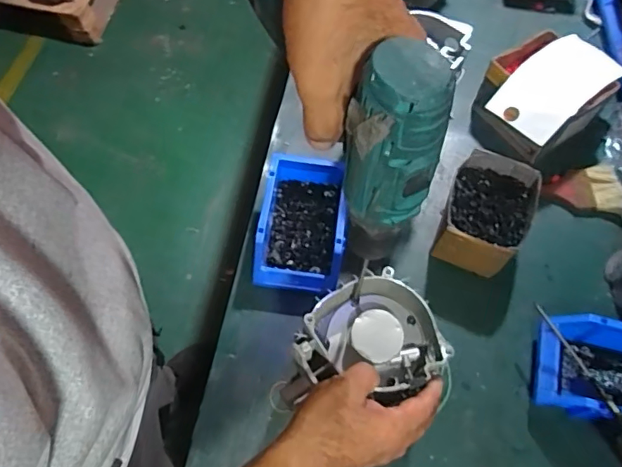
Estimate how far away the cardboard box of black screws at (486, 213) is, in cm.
72.8
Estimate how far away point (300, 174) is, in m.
0.677
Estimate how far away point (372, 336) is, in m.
0.479
